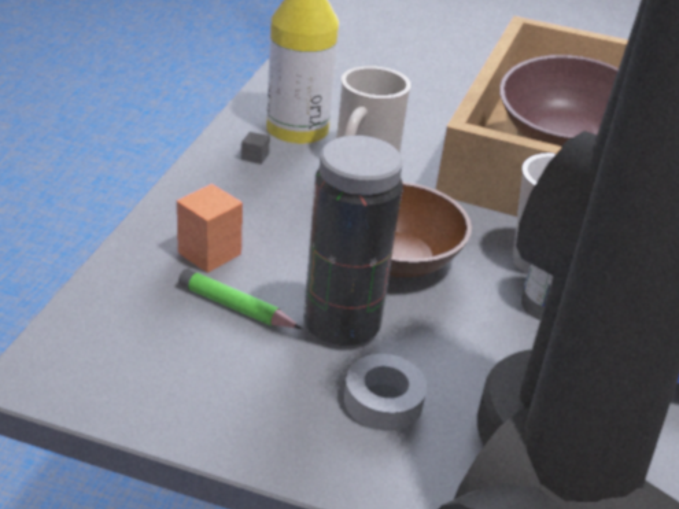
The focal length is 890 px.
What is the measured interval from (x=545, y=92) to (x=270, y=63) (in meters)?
0.283

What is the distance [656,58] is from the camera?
414mm

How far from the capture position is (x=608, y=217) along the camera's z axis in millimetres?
433

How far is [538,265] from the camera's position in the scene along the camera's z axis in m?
0.534

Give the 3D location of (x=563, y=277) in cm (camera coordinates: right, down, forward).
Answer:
(13.0, 1.4, 52.3)

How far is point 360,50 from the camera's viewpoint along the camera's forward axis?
1.114 meters

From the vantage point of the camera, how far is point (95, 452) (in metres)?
0.593

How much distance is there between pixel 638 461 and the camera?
0.450m

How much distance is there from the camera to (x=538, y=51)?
1.044 m

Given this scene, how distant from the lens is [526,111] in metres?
0.907

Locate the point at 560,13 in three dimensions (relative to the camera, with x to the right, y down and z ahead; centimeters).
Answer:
(31.2, -34.2, 127.0)

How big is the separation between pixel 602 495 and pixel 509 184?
42.0cm

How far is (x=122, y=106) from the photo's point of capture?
2.462 metres

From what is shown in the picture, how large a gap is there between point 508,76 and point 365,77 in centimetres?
14.2

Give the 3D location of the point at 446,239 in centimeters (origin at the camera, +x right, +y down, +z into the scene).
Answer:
(9.3, -1.3, 77.6)
